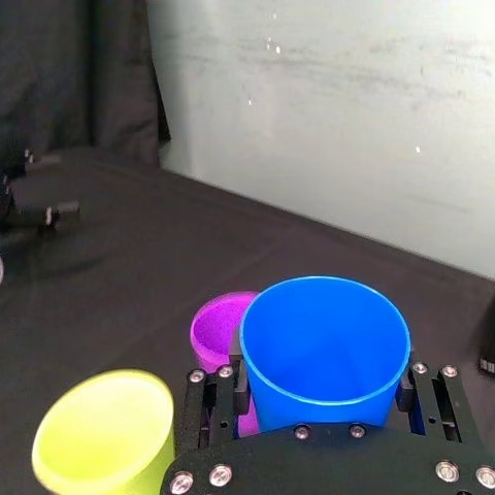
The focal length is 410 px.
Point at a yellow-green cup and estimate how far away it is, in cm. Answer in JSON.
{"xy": [104, 440], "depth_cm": 21.4}
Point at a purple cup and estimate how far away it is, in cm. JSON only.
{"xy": [217, 322], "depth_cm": 27.9}
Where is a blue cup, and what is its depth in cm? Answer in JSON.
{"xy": [326, 340], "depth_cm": 18.9}
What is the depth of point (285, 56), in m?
0.80
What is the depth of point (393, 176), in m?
0.76
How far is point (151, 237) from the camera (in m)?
0.52
